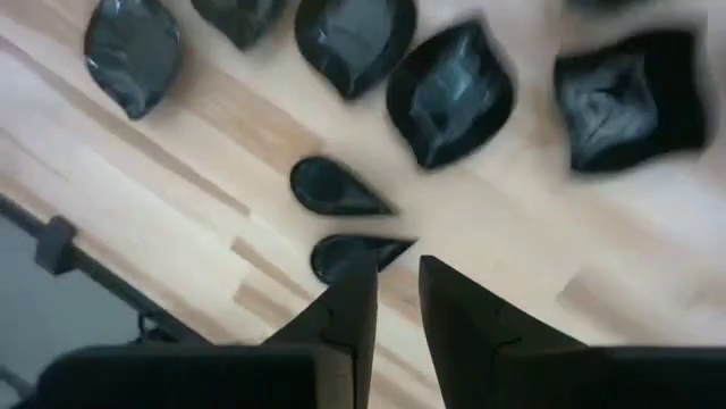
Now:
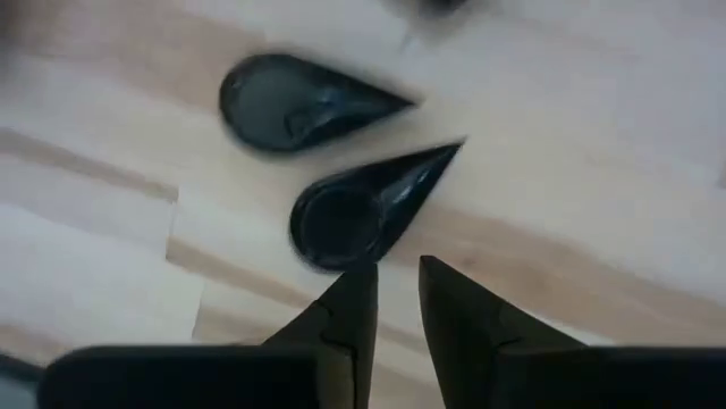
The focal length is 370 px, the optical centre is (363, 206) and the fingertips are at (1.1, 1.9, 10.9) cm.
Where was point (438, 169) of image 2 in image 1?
[400, 251]
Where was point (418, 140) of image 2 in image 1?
[392, 232]
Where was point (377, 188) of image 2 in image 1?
[364, 250]
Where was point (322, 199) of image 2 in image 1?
[334, 243]
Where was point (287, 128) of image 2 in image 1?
[322, 200]
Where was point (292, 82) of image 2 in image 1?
[332, 177]
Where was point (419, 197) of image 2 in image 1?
[388, 260]
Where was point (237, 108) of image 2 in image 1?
[299, 181]
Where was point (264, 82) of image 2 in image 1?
[317, 172]
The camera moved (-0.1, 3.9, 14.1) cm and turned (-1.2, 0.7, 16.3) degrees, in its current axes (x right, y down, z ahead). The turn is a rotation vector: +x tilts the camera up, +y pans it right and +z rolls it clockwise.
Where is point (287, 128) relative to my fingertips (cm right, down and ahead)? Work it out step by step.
Match in image 1: (322, 200)
Lens distortion: small
Without the rotation = (322, 200) rotated by (1.2, -0.7, -16.3) degrees = (316, 205)
Parallax in y = 205 − 128 = 77 px
Pixels from centre = 205 − 206 = -1 px
Depth = (focal length × move down − pixels from centre × move ahead) ÷ parallax = (370 × 3.9 − (-1) × 14.1) ÷ 77 = (1443 − (-14.1)) ÷ 77 = 1457.1 ÷ 77 = 18.9 cm
Right of the camera = (x − centre x) × depth ÷ focal length = (287 − 363) × 18.9 ÷ 370 = -3.9 cm
Down from the camera = (y − centre y) × depth ÷ focal length = (128 − 206) × 18.9 ÷ 370 = -4.0 cm
Offset = (right, down, depth) − fingertips = (-3.9, -4.0, 18.9) − (1.1, 1.9, 10.9) = (-5.0, -5.9, 8.0) cm
Would closing now pinch that exact spot? no
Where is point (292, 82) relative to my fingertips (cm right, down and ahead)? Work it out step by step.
Match in image 1: (332, 177)
Lens distortion: small
Without the rotation = (332, 177) rotated by (1.2, -0.7, -16.3) degrees = (319, 180)
Parallax in y = 180 − 82 = 98 px
Pixels from centre = 180 − 206 = -26 px
Depth = (focal length × move down − pixels from centre × move ahead) ÷ parallax = (370 × 3.9 − (-26) × 14.1) ÷ 98 = (1443 − (-366.6)) ÷ 98 = 1809.6 ÷ 98 = 18.5 cm
Right of the camera = (x − centre x) × depth ÷ focal length = (292 − 363) × 18.5 ÷ 370 = -3.5 cm
Down from the camera = (y − centre y) × depth ÷ focal length = (82 − 206) × 18.5 ÷ 370 = -6.2 cm
Offset = (right, down, depth) − fingertips = (-3.5, -6.2, 18.5) − (1.1, 1.9, 10.9) = (-4.6, -8.1, 7.6) cm
Would closing now pinch that exact spot? no
